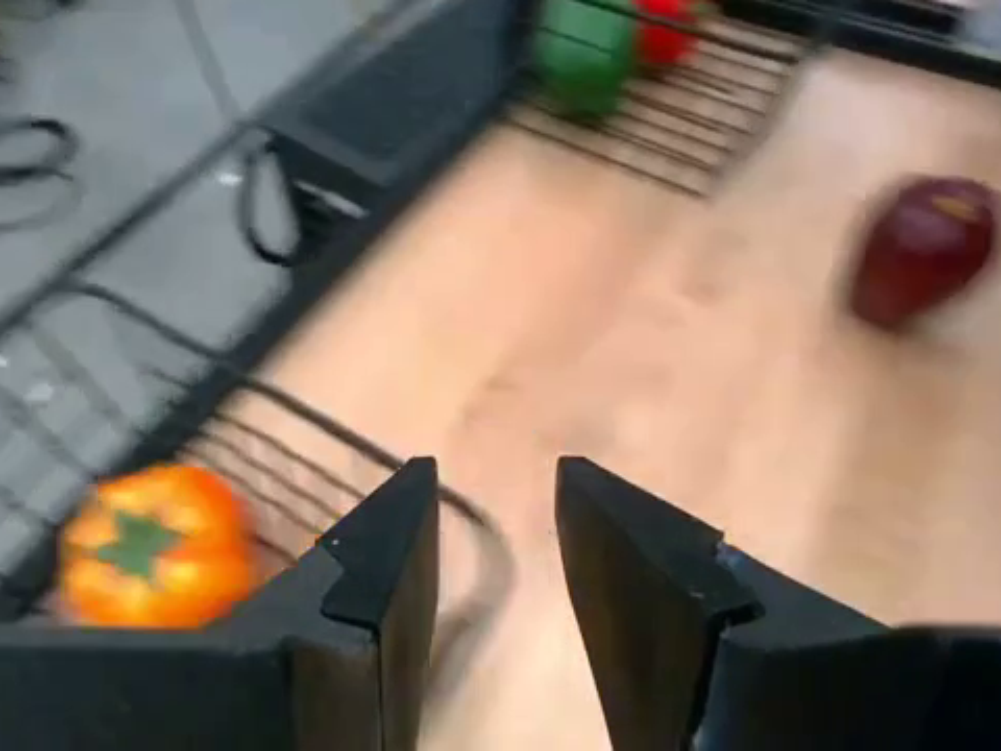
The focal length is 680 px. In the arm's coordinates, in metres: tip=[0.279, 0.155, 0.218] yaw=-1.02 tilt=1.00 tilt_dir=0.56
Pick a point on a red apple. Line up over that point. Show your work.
Red apple: at (935, 232)
Going straight down, the gripper lands at: (476, 745)
Gap right in the image ≈ 0.244 m
Gap up in the image ≈ 0.220 m
Image right, in the arm's axes = (cos(yaw), sin(yaw)) = (cos(-1.02), sin(-1.02)) = (0.523, -0.852)
Image up, in the arm's axes = (-sin(yaw), cos(yaw)) = (0.852, 0.523)
Move = gap right · image right + gap up · image up = 0.244 · (0.523, -0.852) + 0.220 · (0.852, 0.523) = (0.315, -0.093) m
Target = tip + move = (0.279, 0.155) + (0.315, -0.093) = (0.594, 0.062) m
Length of the move = √(0.315² + (-0.093)²) = 0.328 m
Lined up to begin with (within 0.02 m)? 0.328 ≥ 0.02, so no
